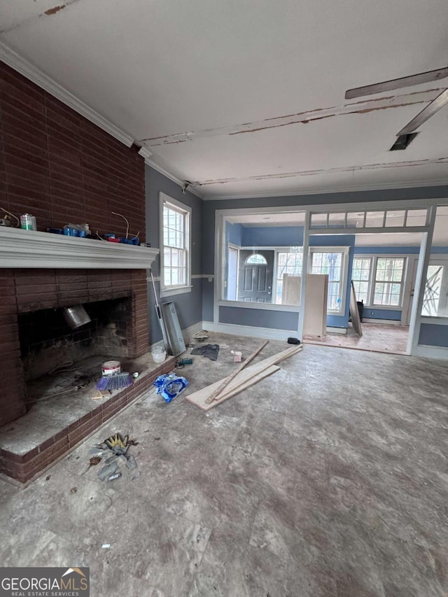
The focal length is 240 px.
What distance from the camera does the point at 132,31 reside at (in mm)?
1456

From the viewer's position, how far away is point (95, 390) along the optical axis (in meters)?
2.30

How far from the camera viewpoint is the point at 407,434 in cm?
212

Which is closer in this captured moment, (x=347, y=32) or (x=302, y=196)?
(x=347, y=32)

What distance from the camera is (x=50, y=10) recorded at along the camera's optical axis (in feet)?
4.43

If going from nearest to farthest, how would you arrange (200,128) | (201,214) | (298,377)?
1. (200,128)
2. (298,377)
3. (201,214)

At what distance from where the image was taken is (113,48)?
158cm

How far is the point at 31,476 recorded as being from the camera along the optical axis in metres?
1.59

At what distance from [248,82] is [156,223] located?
7.01 feet

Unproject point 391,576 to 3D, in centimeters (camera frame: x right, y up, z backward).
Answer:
(82, -135, -115)

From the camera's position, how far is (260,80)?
1.82m

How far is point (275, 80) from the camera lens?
1.81 meters

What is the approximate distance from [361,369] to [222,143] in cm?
357

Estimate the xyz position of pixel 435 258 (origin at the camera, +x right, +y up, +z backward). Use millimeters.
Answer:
(3768, 712, -4215)

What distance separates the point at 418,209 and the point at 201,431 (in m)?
4.70

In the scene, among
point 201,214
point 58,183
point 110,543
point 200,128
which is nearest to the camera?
point 110,543

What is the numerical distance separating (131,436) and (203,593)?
3.91ft

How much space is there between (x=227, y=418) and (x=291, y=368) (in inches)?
59.3

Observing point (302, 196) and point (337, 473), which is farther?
point (302, 196)

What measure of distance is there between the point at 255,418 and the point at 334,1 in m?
2.96

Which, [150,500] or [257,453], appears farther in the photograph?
[257,453]

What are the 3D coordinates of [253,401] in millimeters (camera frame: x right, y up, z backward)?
(321, -1137, -2607)

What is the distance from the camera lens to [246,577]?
1.13m
